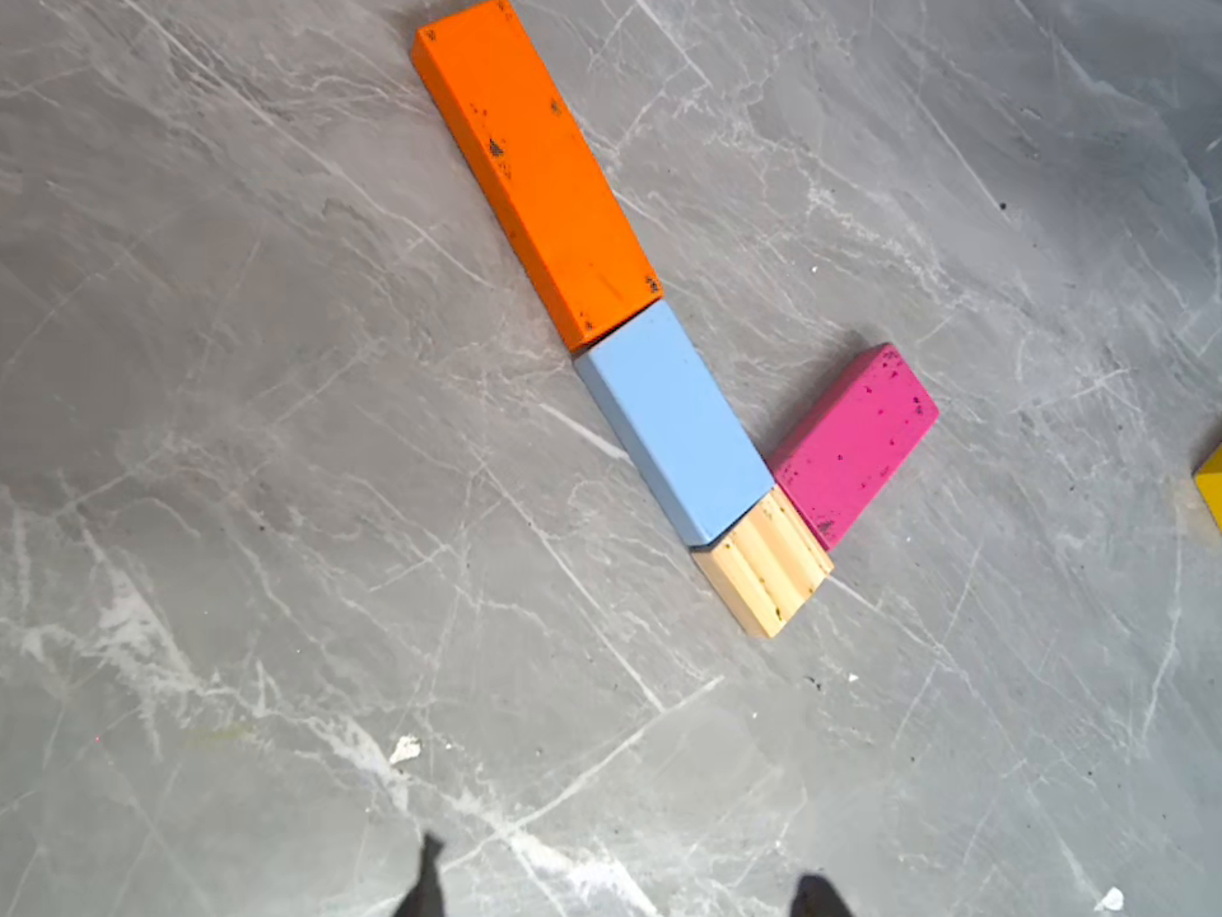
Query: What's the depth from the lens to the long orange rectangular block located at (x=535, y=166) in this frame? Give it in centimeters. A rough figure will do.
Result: 23 cm
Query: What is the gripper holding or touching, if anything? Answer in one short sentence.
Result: The gripper isn't holding or touching anything.
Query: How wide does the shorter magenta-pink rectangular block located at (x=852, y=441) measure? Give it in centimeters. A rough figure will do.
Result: 3 cm
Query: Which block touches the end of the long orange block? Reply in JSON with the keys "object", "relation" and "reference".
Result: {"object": "light blue block", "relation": "next to", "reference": "long orange block"}
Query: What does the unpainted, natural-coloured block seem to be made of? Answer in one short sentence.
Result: It seems to be made of wood.
